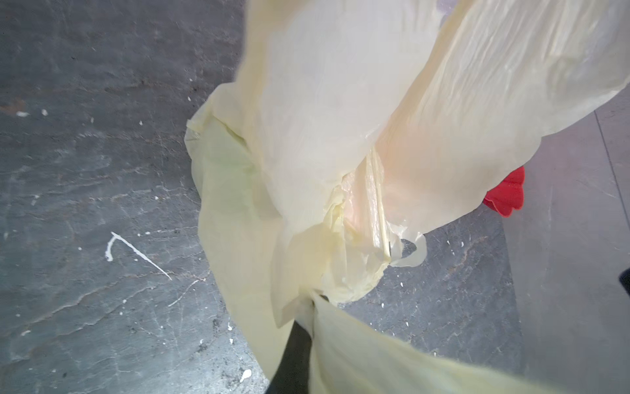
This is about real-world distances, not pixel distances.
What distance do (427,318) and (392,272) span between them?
0.10 meters

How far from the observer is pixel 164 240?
232mm

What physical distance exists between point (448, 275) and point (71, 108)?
58.9 cm

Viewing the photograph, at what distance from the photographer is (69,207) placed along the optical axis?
8.03 inches

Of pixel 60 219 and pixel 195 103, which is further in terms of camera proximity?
pixel 195 103

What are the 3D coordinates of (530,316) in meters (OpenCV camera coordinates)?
(0.518, 0.289, 0.527)

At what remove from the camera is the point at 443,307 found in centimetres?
40.4

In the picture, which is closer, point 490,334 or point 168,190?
point 168,190

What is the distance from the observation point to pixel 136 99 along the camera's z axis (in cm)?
24.4

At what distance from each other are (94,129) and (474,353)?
26.08 inches

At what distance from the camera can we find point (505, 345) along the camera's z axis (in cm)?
46.8

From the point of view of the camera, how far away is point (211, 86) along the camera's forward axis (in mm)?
284

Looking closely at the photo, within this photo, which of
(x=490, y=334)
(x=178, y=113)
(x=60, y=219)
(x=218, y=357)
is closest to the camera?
(x=60, y=219)

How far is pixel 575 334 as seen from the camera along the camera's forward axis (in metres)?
0.48

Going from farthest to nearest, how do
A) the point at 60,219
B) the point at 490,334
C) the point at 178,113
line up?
the point at 490,334 > the point at 178,113 > the point at 60,219

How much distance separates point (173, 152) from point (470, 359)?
1.925 feet

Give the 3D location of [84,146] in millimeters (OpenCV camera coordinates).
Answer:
(-227, -38, 216)

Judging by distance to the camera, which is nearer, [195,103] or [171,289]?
[171,289]

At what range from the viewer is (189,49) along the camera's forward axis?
280mm

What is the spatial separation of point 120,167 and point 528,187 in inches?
32.56

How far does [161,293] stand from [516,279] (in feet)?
2.40

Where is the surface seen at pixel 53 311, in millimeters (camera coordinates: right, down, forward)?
(-223, 99, 188)

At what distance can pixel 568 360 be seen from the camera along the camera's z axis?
48.3 cm
